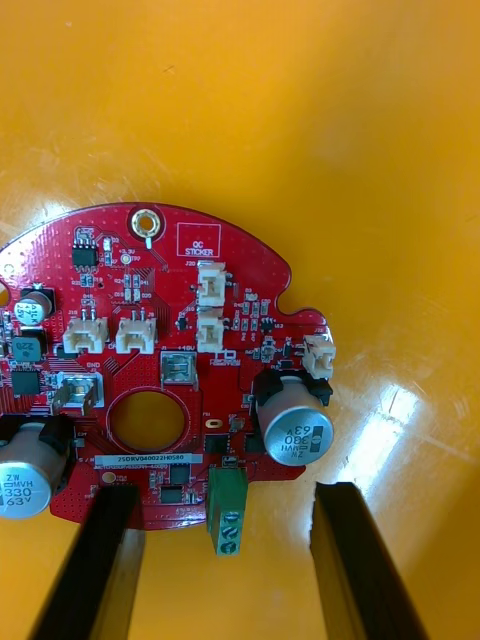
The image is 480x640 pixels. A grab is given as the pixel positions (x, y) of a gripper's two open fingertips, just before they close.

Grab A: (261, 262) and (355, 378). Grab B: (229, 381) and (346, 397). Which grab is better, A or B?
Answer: B

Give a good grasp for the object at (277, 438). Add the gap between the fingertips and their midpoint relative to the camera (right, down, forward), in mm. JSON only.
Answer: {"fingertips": [[176, 386], [394, 392]], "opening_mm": 56, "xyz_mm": [15, 20, 98]}

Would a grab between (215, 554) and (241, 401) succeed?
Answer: No

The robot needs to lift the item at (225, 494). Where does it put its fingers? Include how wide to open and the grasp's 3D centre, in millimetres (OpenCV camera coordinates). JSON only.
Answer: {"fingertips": [[164, 492], [276, 503]], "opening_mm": 31, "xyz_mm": [-2, 51, 106]}

